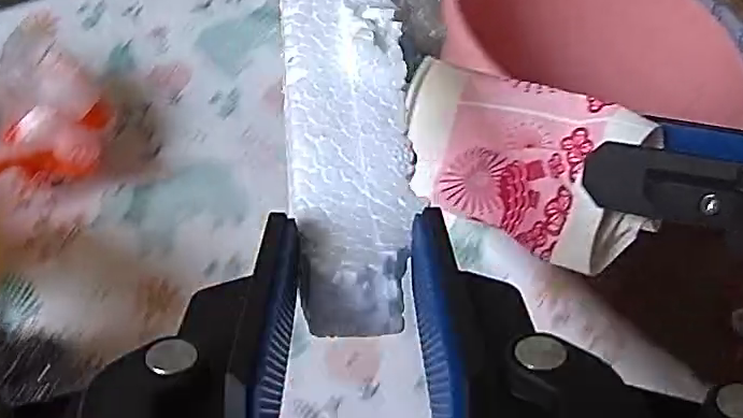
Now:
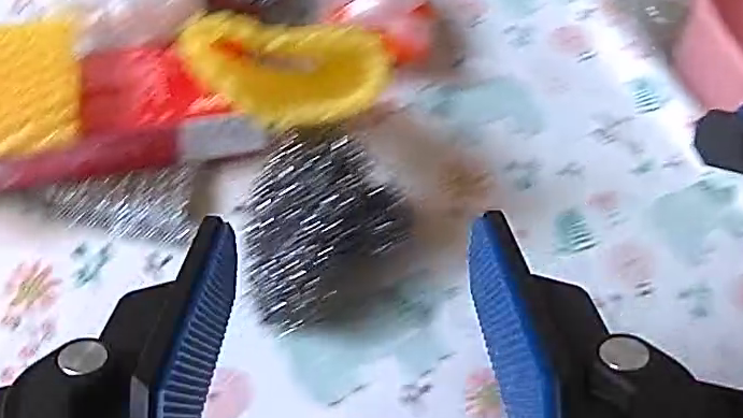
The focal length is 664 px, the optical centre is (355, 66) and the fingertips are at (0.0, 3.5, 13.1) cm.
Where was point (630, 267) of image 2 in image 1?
[353, 363]
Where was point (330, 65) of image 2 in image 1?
out of view
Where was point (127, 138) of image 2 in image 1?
out of view
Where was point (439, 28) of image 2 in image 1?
[132, 119]
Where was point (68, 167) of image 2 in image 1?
out of view
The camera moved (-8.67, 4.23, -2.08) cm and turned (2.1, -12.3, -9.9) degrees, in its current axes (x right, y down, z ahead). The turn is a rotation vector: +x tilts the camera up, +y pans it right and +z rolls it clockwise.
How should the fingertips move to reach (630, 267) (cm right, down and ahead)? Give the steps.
In image 1: (353, 363)
Lens distortion: too large to triangulate
Estimated depth: about 25.1 cm
Right of the camera: about 11.5 cm
Down from the camera: about 8.4 cm
From the fingertips = (right, down, depth) - fingertips = (11.5, 8.4, 25.1) - (0.0, 3.5, 13.1) = (11.5, 4.9, 12.0) cm
Between the fingers? no
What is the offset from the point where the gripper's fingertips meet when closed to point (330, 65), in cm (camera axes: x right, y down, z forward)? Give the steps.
In image 1: out of view, so can't triangulate
Estimated depth: about 19.0 cm
Right of the camera = (x - centre x) * depth / focal length = (330 - 355) * 19.0 / 664 = -0.7 cm
Down from the camera = (y - centre y) * depth / focal length = (65 - 66) * 19.0 / 664 = 0.0 cm
From the fingertips = (right, down, depth) - fingertips = (-0.7, 0.0, 19.0) - (0.0, 3.5, 13.1) = (-0.7, -3.5, 5.9) cm
Between the fingers? no
